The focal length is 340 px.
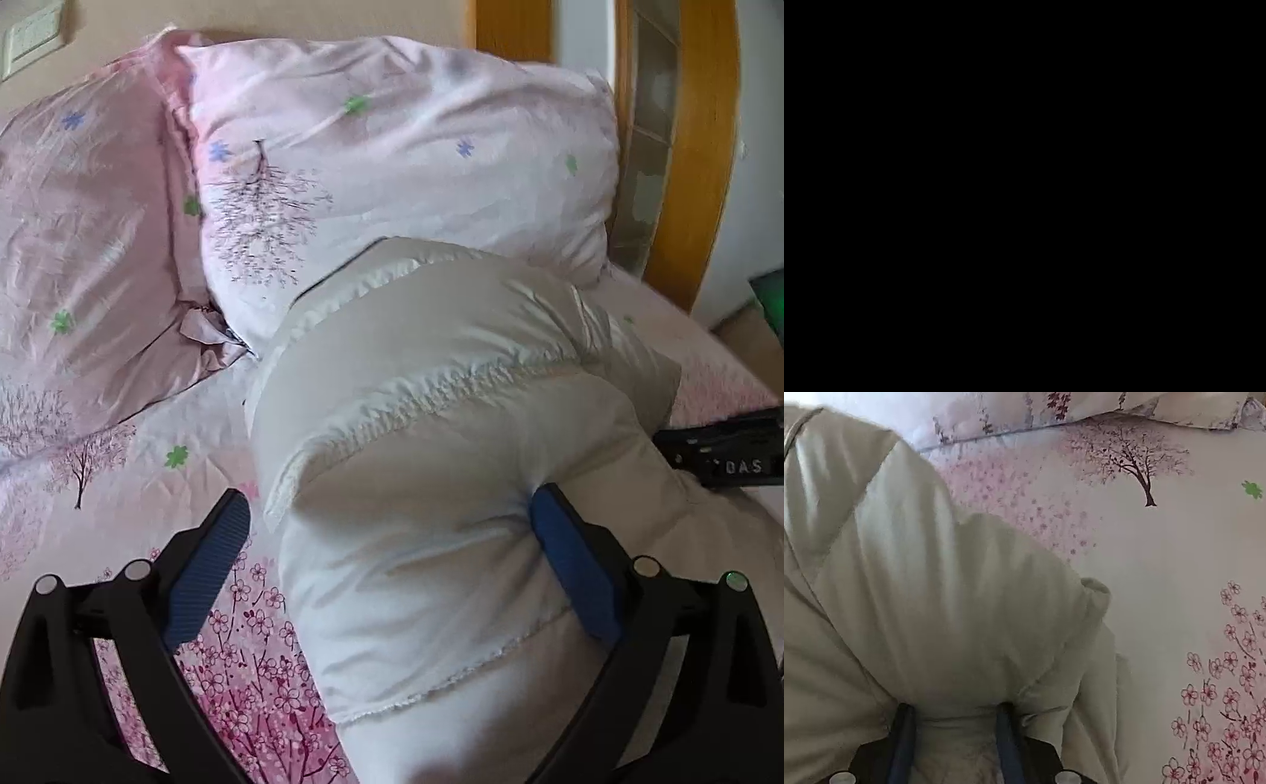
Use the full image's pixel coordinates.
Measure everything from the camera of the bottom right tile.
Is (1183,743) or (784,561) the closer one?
(784,561)

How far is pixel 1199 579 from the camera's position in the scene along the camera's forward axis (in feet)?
0.671

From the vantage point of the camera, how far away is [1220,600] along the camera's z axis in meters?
0.193

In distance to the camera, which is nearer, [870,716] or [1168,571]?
[870,716]

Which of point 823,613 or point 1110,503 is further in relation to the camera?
point 1110,503

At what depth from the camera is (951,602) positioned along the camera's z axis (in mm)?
101

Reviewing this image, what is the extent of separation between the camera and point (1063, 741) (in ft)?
0.369

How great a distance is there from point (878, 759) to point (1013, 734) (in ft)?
0.127

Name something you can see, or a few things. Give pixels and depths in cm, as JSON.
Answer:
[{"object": "bedsheet", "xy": [1238, 604], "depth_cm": 19.0}]

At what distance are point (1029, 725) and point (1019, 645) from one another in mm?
28

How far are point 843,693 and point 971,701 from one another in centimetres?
4.4

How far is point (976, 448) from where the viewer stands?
302 mm

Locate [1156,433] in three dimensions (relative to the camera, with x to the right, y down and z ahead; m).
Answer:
(0.134, -0.152, 0.298)

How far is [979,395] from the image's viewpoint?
0.250 m

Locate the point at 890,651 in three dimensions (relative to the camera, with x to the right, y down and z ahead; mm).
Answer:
(-42, 20, 102)

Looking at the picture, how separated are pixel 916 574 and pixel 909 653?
25 millimetres

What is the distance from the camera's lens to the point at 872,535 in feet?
0.334

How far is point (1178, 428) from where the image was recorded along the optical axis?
30.1 centimetres
